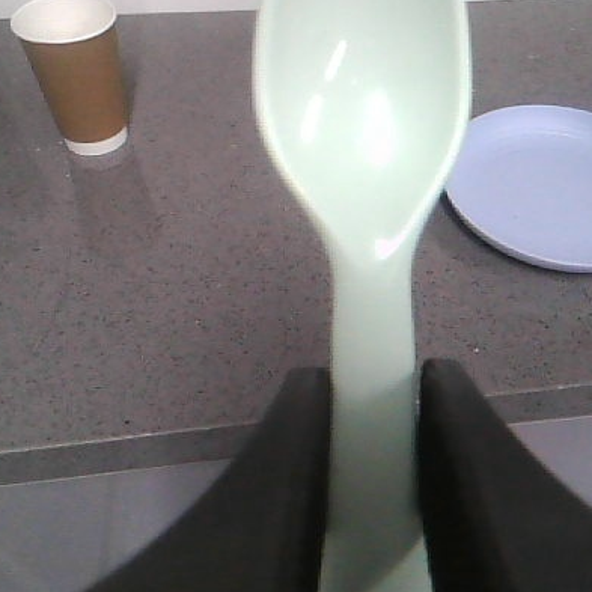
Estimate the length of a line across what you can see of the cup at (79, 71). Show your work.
Real span ≈ 7.3 cm
Opposite edges: (43, 89), (118, 54)
Apparent span = √((118 - 43)² + (89 - 54)²) = 83 px
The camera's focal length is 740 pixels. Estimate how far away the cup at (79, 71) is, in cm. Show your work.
Distance from the camera = focal length × real span / apparent span = 740 × 7.3 / 83 = 65.1 cm
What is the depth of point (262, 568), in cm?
6.6
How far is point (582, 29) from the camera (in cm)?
93.4
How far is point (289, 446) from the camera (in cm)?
8.9
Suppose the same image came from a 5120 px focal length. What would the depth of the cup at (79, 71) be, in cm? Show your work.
Distance from the camera = focal length × real span / apparent span = 5120 × 7.3 / 83 = 450.3 cm
